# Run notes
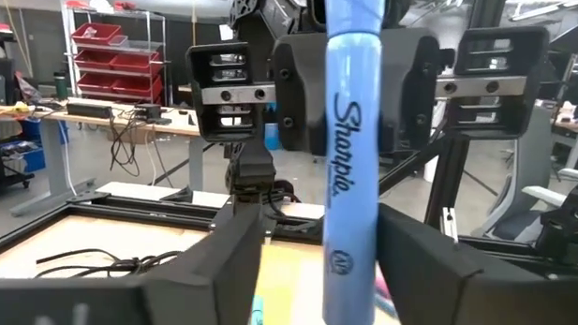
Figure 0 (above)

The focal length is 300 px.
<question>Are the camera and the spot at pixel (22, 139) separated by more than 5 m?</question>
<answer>No</answer>
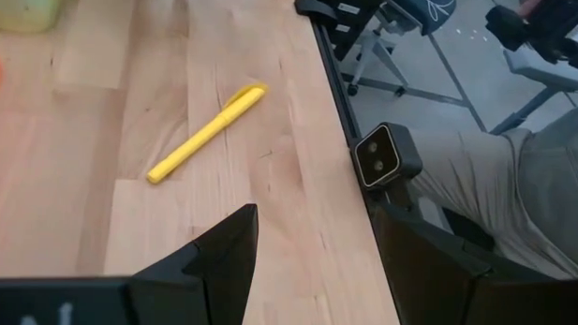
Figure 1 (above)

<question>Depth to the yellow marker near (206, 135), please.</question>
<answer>Somewhere near 0.23 m.</answer>
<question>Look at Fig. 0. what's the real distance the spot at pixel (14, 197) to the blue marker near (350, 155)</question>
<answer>I'd say 3.30 m.</answer>
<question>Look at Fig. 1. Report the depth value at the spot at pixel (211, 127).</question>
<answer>Depth: 0.24 m.</answer>
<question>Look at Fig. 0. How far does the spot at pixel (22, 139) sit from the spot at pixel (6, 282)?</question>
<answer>Approximately 3.62 m.</answer>
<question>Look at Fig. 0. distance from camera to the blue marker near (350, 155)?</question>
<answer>The camera is 0.09 m from the blue marker near (350, 155).</answer>
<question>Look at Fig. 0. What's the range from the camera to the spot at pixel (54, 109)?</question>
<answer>Estimated at 2.05 m.</answer>
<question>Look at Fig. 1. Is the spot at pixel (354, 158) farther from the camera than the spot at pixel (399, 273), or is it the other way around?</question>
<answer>That would be the spot at pixel (354, 158).</answer>
